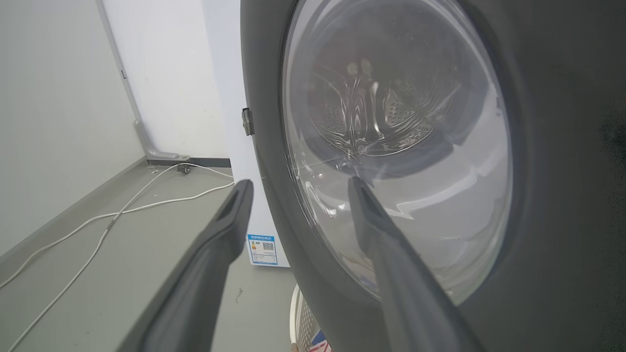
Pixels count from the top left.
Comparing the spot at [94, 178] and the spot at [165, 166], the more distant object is the spot at [165, 166].
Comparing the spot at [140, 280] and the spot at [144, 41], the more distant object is the spot at [144, 41].
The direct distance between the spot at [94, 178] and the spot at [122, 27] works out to 61.7cm.
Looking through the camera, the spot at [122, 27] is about 92.5cm away.
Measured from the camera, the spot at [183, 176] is 115.1cm away.
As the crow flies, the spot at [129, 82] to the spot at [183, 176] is 48.2cm.
